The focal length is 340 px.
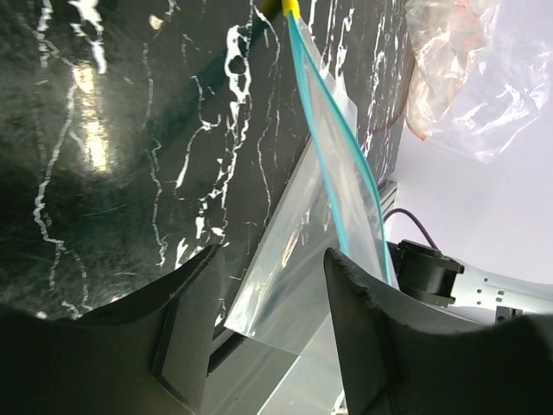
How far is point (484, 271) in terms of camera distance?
48.2 cm

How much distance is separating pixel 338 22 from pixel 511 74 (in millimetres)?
466

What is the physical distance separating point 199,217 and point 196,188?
1.9 cm

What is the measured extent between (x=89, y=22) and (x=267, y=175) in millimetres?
159

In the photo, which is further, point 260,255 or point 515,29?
point 515,29

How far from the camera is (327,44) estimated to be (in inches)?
11.83

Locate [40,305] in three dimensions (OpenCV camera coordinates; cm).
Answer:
(-9.6, 3.8, 13.4)

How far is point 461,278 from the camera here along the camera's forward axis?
466mm

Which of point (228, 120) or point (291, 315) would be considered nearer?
point (228, 120)

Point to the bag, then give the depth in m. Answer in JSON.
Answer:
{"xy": [320, 243], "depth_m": 0.420}

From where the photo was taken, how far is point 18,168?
0.116 meters

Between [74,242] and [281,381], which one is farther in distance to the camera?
[281,381]

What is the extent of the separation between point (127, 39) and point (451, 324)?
0.153 metres

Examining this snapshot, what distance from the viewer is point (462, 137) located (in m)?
0.664

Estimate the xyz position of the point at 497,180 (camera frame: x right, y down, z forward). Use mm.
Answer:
(454, -63, 690)

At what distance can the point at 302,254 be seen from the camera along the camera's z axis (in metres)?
0.375

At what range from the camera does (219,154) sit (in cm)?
20.7

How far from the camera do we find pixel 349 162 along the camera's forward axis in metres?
0.188
